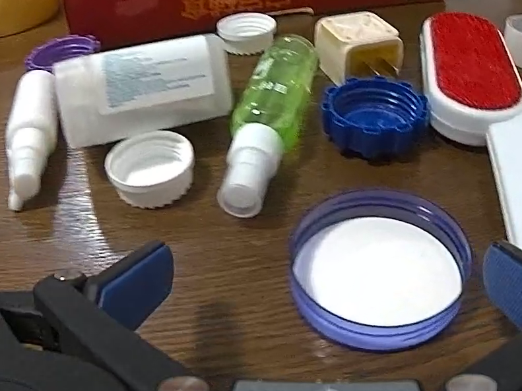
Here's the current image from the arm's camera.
Q: If the blue cap located at (362,109) and the green bottle located at (274,103) swapped places, which one would move leftward in the picture, the green bottle located at (274,103) or the blue cap located at (362,109)?
A: The blue cap.
Q: Suppose each object is pasted where the other one was. Is the blue cap located at (362,109) now to the right or left of the white bottle located at (32,129)?
A: Left.
Q: From the camera's spot, on which side of the green bottle located at (274,103) should I tell someone to look for the white bottle located at (32,129), right or left?
A: Left.
